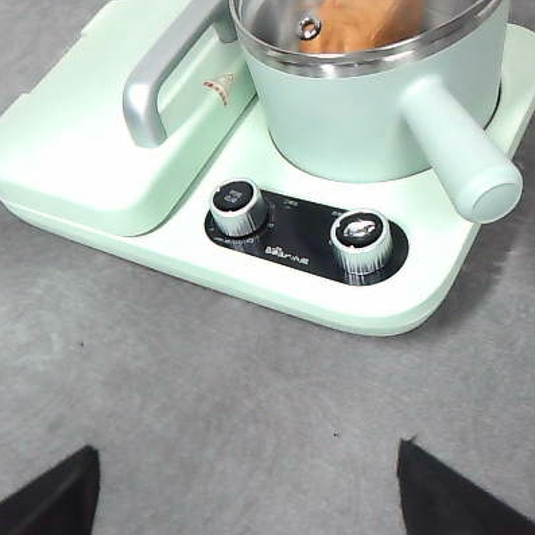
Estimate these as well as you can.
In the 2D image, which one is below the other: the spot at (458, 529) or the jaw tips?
the spot at (458, 529)
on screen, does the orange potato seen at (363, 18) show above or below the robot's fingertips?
above
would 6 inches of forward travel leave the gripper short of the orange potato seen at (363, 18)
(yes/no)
yes
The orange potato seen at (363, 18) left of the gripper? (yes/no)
no
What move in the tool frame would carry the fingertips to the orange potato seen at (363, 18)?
2.5 inches right, 4.1 inches up and 10.6 inches forward
